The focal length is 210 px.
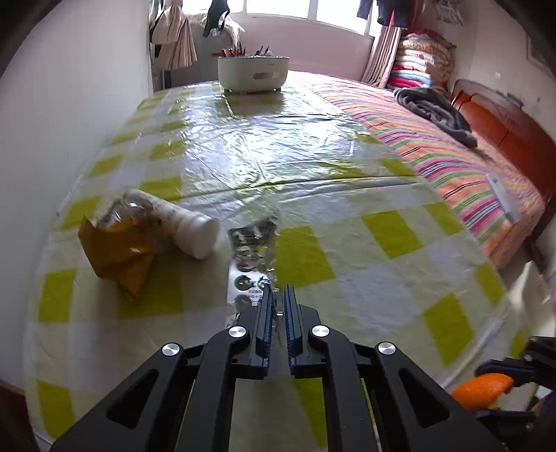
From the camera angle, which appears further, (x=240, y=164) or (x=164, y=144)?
(x=164, y=144)

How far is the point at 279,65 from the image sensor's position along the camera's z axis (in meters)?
0.464

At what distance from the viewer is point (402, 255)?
174mm

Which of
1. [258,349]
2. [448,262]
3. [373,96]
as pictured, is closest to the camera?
[258,349]

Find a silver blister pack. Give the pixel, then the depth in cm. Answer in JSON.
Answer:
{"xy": [250, 257], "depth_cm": 15.0}

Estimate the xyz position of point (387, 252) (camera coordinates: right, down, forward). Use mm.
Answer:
(98, 15, 174)

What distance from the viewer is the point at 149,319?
0.388ft

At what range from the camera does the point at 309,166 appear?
0.835 ft

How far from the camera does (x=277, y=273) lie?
0.502ft

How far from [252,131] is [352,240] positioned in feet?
0.804

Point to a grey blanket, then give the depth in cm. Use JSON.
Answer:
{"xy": [434, 111], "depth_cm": 63.5}

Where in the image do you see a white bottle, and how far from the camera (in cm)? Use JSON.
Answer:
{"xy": [187, 226], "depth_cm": 13.7}

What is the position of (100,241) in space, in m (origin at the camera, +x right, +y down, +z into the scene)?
(-0.109, 0.003, 0.097)

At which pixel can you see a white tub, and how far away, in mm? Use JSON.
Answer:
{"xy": [253, 74], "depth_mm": 450}

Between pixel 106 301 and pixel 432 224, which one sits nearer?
pixel 106 301

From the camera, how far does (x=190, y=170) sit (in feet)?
0.759

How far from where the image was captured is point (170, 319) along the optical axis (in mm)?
121

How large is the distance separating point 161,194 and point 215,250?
0.101 meters

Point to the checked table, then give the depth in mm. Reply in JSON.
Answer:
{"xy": [347, 216], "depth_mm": 201}

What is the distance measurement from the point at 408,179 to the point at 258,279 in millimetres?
271

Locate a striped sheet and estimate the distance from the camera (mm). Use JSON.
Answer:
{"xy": [451, 156], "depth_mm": 373}

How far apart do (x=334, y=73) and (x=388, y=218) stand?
9.108ft

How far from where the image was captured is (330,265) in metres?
0.161
